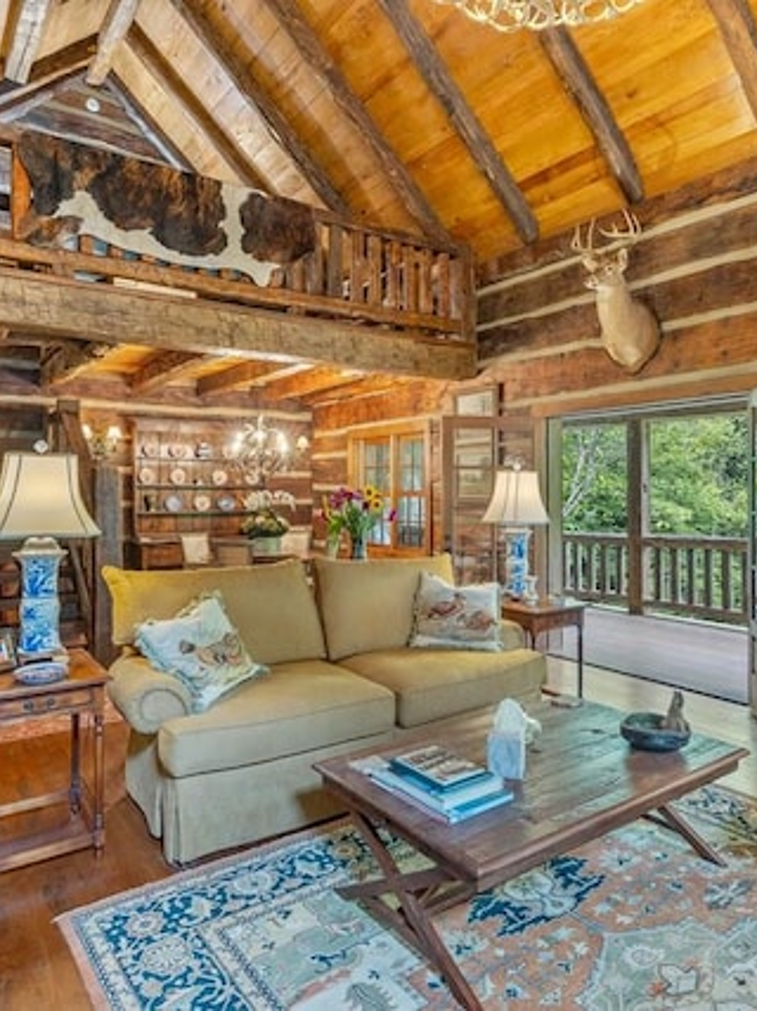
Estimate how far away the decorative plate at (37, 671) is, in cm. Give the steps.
Edge pixels: (14, 677), (68, 669)
Real size ≈ 20.9 cm
Size in pixels = √((68 - 14)² + (677 - 669)²) = 55 px
Focal length ≈ 710 px
Depth = focal length · real size / size in pixels = 710 · 20.9 / 55 = 269.8 cm
